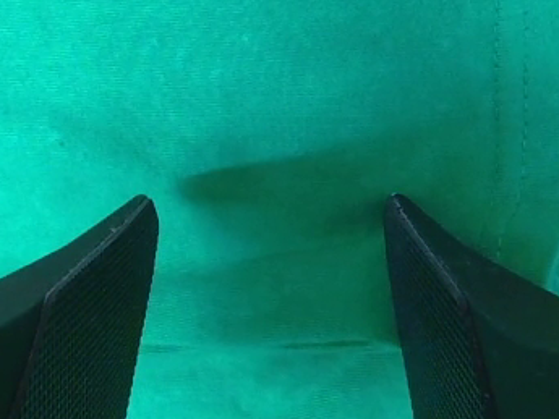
[request] Which way is the green fabric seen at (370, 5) from the fingertips, left or right, and how far?
[reply] It comes to 2.4 centimeters right.
